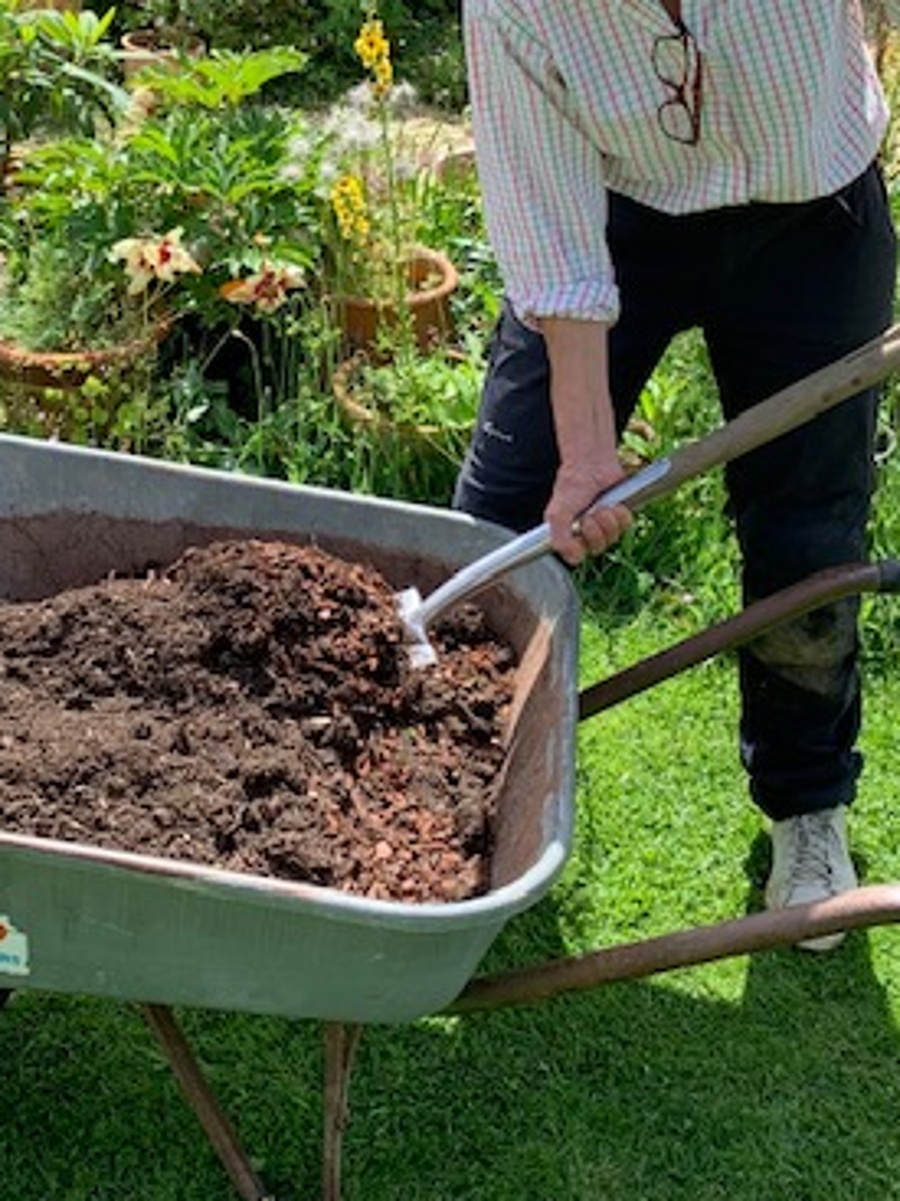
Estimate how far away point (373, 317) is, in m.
4.016
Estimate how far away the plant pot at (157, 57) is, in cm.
620.5
